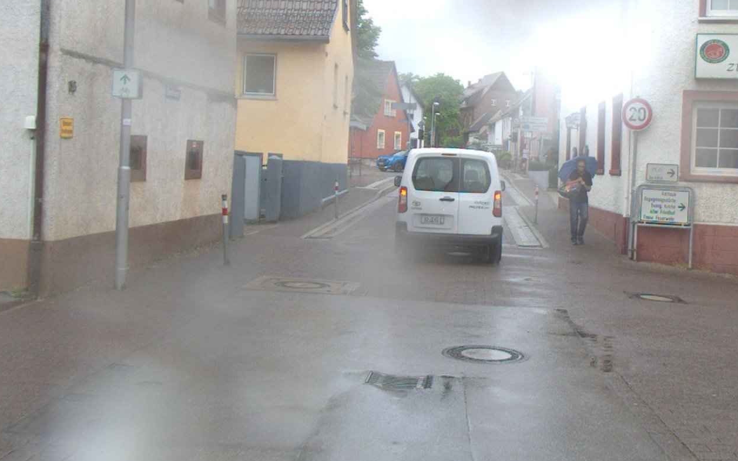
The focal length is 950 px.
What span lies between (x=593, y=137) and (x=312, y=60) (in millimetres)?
7900

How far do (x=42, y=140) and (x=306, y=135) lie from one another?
52.5ft

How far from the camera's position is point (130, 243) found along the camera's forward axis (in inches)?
435

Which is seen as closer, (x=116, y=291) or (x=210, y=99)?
(x=116, y=291)

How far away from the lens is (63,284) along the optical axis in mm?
10543

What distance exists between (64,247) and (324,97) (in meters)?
16.0

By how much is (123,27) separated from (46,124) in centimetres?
207

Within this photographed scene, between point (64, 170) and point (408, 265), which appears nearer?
point (64, 170)

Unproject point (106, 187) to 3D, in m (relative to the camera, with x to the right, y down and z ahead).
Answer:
(-3.08, -0.50, 11.53)

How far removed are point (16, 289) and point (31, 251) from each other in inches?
16.2

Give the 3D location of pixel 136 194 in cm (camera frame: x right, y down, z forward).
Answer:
(-298, -45, 1251)

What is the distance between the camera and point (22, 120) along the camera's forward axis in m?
10.3

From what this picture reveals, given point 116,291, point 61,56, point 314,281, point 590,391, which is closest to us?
point 590,391

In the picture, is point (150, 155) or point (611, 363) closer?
point (611, 363)

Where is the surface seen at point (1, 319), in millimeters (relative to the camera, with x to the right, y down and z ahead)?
(-3466, 790, 9394)

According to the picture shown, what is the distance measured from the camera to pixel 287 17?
1028 inches

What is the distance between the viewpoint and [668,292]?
290 inches

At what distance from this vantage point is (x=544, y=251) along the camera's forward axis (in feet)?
58.6

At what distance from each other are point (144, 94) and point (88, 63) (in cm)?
68

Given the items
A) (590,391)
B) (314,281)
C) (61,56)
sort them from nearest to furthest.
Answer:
(590,391), (61,56), (314,281)

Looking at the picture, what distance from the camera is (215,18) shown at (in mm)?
15654

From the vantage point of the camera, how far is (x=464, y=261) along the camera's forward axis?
1565cm

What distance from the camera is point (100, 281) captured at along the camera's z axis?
11541 mm
